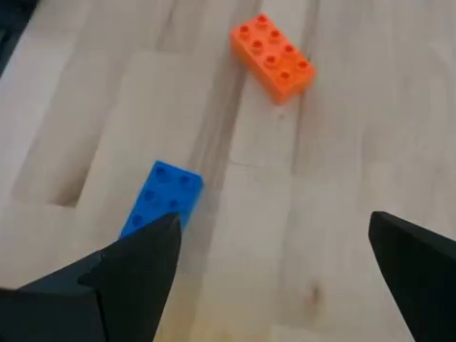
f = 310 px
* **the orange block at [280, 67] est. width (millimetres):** 33
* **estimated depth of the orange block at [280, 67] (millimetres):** 220
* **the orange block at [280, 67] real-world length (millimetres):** 65
